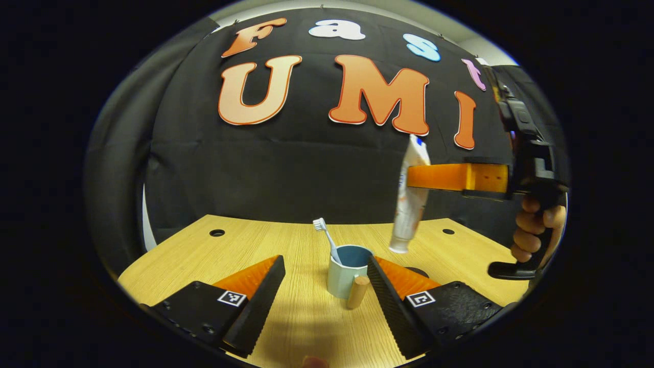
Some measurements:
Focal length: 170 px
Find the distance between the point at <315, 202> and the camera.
Its depth is about 0.592 m.
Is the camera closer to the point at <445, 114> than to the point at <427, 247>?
nope
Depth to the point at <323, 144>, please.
It's 0.527 m away.
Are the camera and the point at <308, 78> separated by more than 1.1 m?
nope
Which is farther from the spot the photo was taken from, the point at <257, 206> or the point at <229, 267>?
The point at <257, 206> is farther.
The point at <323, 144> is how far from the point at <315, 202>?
My estimate is 0.233 m.
